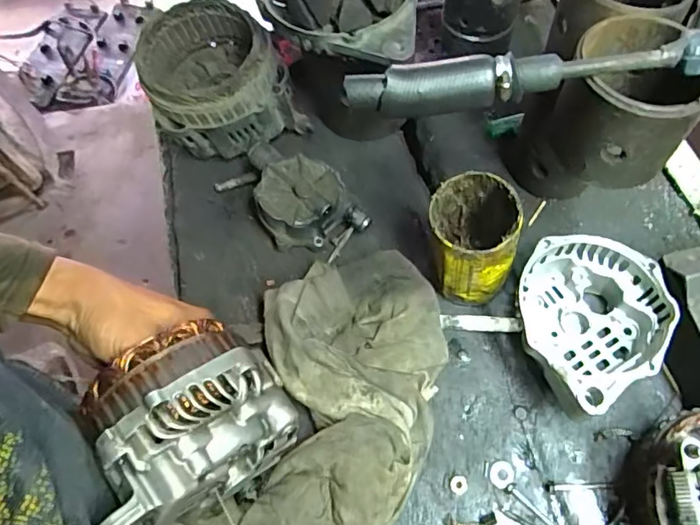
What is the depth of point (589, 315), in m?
0.398
